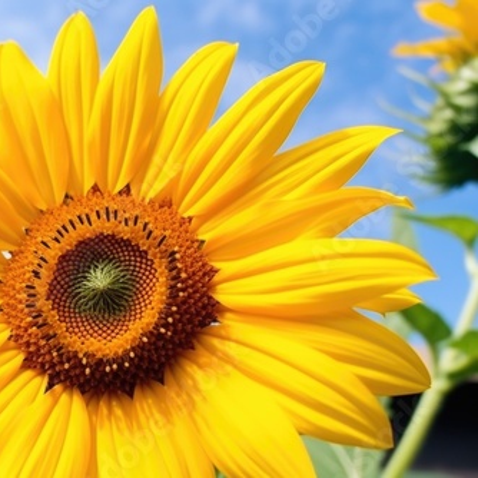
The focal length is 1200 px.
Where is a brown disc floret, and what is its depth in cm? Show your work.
Position in the image: (106, 292)
Opposite edges: (12, 332), (201, 252)
Apparent span = √((201 − 12)² + (332 − 252)²) = 205 px
Actual span ≈ 6.8 cm
Distance from the camera = focal length × actual span / apparent span = 1200 × 6.8 / 205 = 39.8 cm
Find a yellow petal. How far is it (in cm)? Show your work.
Position in the image: (315, 276)
Opposite edges: (215, 288), (427, 265)
Apparent span = √((427 − 215)² + (288 − 265)²) = 213 px
Actual span ≈ 6.4 cm
Distance from the camera = focal length × actual span / apparent span = 1200 × 6.4 / 213 = 36.1 cm
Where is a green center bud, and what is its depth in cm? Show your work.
Position in the image: (103, 289)
Opposite edges: (72, 301), (132, 279)
Apparent span = √((132 − 72)² + (301 − 279)²) = 64 px
Actual span ≈ 2.1 cm
Distance from the camera = focal length × actual span / apparent span = 1200 × 2.1 / 64 = 39.4 cm
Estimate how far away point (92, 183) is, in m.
0.40
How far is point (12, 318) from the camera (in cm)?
39.8
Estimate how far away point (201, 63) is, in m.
0.39
